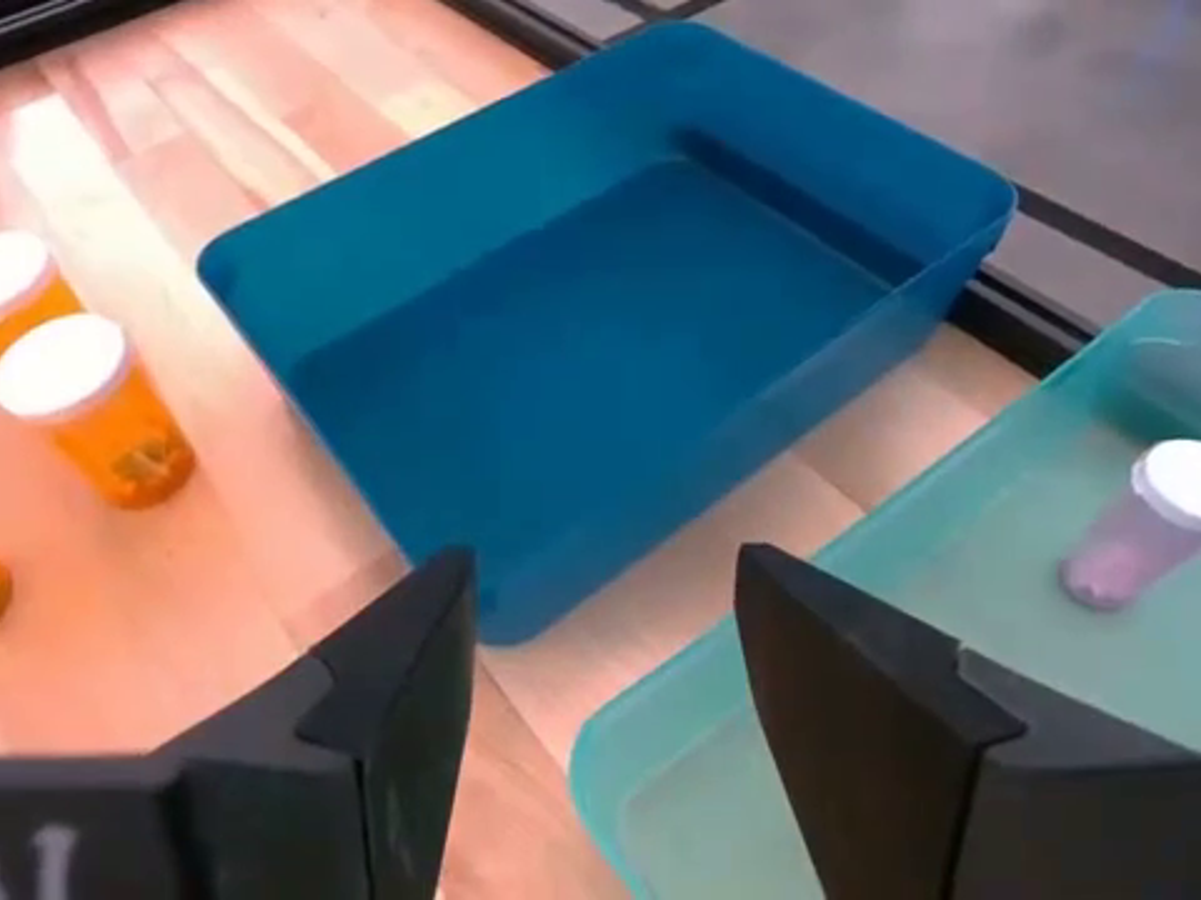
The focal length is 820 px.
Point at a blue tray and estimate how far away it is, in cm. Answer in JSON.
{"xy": [559, 313], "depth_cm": 36.3}
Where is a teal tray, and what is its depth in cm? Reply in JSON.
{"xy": [1194, 371], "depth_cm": 27.0}
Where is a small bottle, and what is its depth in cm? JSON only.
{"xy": [1187, 498], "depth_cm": 22.0}
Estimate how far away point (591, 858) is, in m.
0.233
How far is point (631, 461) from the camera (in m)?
0.312
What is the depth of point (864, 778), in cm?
7.5
